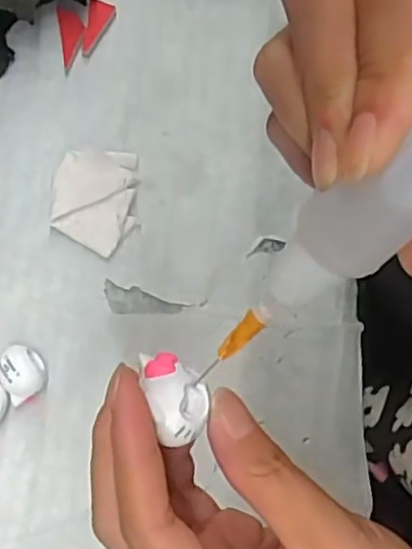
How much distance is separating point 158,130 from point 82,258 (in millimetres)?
82

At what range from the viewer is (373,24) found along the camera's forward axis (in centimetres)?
14.0

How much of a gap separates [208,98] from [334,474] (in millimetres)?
207

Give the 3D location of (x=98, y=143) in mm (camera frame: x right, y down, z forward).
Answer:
(-58, -71, 369)

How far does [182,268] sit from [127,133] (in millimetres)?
81

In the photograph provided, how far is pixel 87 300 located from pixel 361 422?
0.485 ft

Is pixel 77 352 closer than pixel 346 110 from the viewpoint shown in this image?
No

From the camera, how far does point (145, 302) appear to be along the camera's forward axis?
34.4cm

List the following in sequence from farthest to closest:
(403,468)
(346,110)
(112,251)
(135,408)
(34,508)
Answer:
1. (112,251)
2. (34,508)
3. (403,468)
4. (135,408)
5. (346,110)

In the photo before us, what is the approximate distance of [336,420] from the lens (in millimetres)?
332

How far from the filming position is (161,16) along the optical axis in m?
0.393

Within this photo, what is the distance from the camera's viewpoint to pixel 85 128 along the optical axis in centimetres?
37.1

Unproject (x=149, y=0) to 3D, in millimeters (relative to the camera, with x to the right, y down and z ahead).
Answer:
(-33, -158, 398)

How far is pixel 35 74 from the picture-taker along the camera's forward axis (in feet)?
1.250

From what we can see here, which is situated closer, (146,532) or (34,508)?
(146,532)

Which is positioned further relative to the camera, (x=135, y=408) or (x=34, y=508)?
(x=34, y=508)

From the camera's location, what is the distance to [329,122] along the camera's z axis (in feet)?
0.508

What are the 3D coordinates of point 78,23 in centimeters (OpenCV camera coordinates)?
(-7.2, -14.1, 38.6)

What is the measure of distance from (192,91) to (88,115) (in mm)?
59

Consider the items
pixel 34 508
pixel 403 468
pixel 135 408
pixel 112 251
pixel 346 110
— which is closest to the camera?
pixel 346 110

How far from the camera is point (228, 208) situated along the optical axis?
0.359 meters

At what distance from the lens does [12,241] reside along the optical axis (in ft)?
1.153
